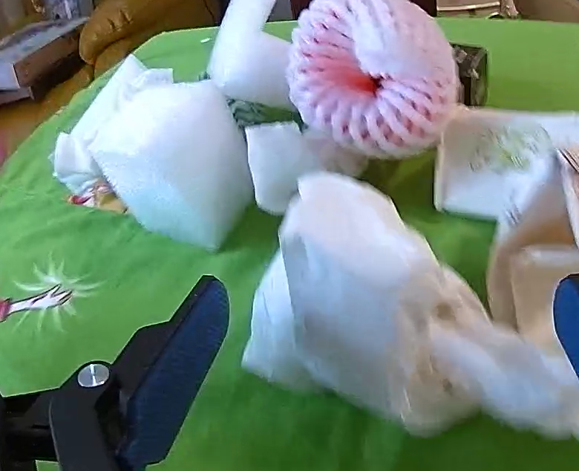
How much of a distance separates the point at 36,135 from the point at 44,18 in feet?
4.334

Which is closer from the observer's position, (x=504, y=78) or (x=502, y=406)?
(x=502, y=406)

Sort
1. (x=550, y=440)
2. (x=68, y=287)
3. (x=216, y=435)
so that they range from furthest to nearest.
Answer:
(x=68, y=287), (x=216, y=435), (x=550, y=440)

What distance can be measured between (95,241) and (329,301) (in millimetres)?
192

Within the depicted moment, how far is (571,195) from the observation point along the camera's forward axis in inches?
4.77

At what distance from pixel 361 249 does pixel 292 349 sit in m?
0.048

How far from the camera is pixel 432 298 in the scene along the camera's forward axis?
11.3cm

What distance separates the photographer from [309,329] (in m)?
0.132

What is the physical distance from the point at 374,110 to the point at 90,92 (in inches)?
14.54

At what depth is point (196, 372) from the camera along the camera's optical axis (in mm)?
103

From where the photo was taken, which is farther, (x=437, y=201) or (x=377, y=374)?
(x=437, y=201)

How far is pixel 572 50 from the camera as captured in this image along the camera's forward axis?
0.301 metres

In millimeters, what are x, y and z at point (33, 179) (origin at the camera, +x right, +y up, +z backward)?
(-217, 36, -339)

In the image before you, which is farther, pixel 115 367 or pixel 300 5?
pixel 300 5

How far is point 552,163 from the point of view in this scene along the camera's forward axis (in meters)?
0.127

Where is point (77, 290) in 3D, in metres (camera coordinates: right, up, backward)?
(-0.121, -0.034, -0.239)

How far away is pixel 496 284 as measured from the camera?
5.74 inches

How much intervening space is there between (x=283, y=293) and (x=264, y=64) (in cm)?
15.0

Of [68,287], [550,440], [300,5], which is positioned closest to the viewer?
[550,440]

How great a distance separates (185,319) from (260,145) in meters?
0.119

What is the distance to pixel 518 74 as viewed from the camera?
0.951 feet

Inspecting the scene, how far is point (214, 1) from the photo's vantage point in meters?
1.628

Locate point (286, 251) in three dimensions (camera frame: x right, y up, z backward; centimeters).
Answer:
(-0.1, -0.4, -12.8)
